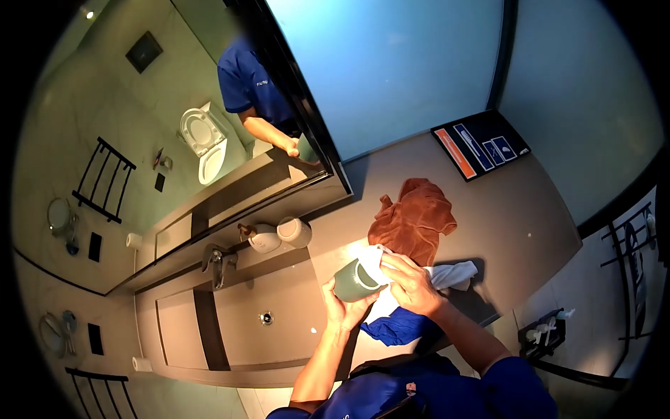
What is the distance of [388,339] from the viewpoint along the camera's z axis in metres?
0.47

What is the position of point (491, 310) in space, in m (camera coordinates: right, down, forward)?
(0.498, 0.322, 0.506)

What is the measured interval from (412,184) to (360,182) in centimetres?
16.9

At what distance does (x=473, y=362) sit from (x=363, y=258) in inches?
13.10

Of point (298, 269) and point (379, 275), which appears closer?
point (379, 275)

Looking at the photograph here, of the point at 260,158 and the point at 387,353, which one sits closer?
the point at 387,353

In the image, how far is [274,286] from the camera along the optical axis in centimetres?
77.7

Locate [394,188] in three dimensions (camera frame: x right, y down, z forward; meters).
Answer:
(0.183, -0.064, 0.658)

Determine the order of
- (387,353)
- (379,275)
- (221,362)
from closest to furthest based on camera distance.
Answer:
(379,275) < (387,353) < (221,362)

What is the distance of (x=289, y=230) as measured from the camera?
23.57 inches

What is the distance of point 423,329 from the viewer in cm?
47.1

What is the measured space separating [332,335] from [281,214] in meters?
0.39

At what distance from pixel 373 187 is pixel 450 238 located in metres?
0.30

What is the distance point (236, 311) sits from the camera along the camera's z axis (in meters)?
0.77

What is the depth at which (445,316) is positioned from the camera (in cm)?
33.9

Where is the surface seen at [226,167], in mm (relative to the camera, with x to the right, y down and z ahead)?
(-951, -371, 1712)

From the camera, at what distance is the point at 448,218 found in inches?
21.68

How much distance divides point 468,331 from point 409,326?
0.638 feet

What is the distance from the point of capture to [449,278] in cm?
48.3

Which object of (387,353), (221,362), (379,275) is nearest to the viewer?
(379,275)

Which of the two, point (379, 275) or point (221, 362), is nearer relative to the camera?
point (379, 275)

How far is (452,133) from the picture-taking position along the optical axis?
66.6cm

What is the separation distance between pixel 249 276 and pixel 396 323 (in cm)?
61.3
